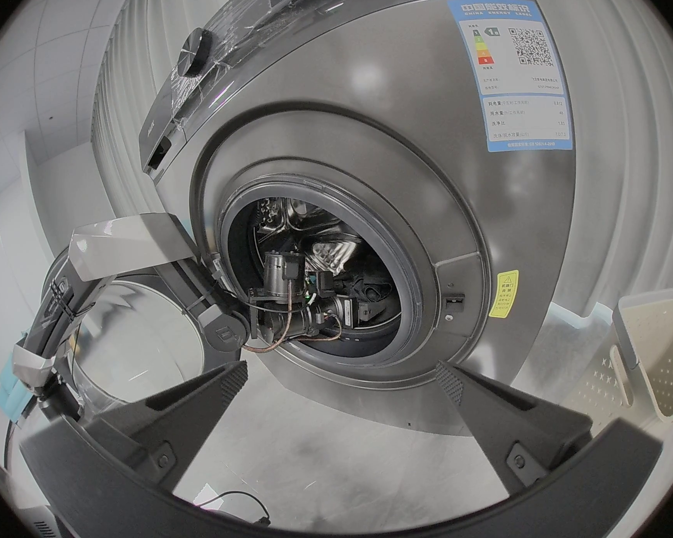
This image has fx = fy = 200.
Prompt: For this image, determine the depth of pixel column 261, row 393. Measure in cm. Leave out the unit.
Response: 65.6

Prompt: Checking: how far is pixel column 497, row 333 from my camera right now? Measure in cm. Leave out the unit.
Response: 17.1

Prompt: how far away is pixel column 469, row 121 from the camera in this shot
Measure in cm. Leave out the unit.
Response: 9.5

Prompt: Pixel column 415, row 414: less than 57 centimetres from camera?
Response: Yes.

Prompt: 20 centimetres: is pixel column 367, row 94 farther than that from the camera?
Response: No.

